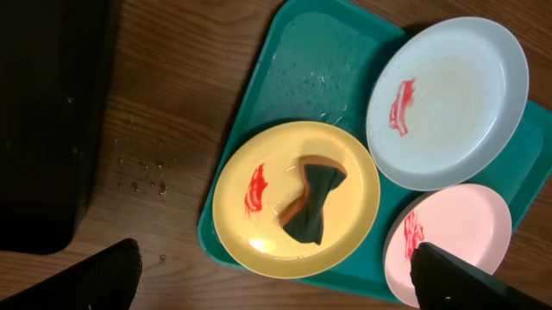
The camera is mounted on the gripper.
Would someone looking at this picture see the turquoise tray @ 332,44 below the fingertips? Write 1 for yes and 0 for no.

0.

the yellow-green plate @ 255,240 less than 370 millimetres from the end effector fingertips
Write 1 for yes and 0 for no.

1

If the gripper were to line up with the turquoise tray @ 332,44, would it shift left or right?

Right, I think.

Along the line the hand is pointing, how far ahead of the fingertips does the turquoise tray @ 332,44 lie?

23.5 centimetres along the approach axis.

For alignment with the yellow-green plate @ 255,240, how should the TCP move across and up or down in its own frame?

Shift 2.4 centimetres to the left and 16.0 centimetres down.

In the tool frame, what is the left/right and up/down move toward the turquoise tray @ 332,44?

To center the turquoise tray @ 332,44 on the tool axis, the gripper moves 5.7 centimetres to the right and 4.9 centimetres up.

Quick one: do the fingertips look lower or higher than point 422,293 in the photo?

In the photo, the fingertips appear higher than point 422,293.

